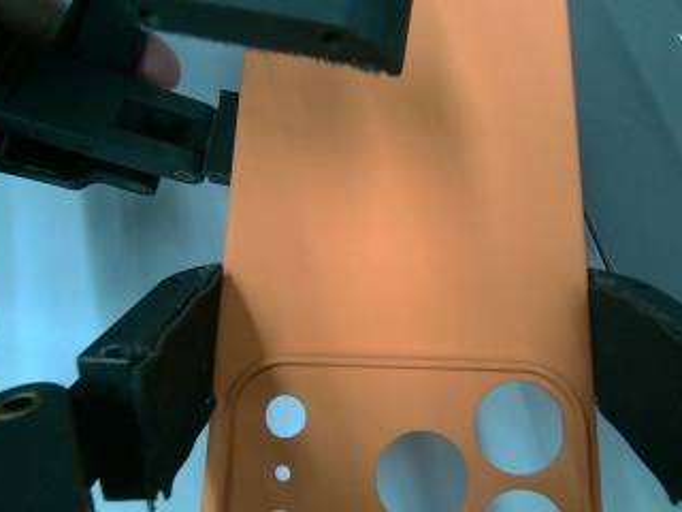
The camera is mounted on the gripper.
Operator: Need the closer of the spot at pixel 24,195 and the spot at pixel 312,436 to the camera.
1) the spot at pixel 24,195 2) the spot at pixel 312,436
Robot: 2
Operator: Distance from the spot at pixel 169,233 to the spot at pixel 303,240?
1) 101 millimetres 2) 25 millimetres 3) 50 millimetres
Robot: 1
Operator: The spot at pixel 303,240 vs the spot at pixel 154,350: is the first one farther from the camera?
1) Yes 2) No
Robot: 1
Operator: The spot at pixel 263,167 — depth?
1) 92 millimetres 2) 158 millimetres 3) 273 millimetres
Robot: 1
Operator: Which has the lower depth value, the spot at pixel 169,233 or the spot at pixel 261,276?
1) the spot at pixel 169,233 2) the spot at pixel 261,276
Robot: 2
Operator: How far is the spot at pixel 312,436 from the spot at pixel 263,167?
1) 52 millimetres 2) 23 millimetres 3) 35 millimetres 4) 16 millimetres
Robot: 1
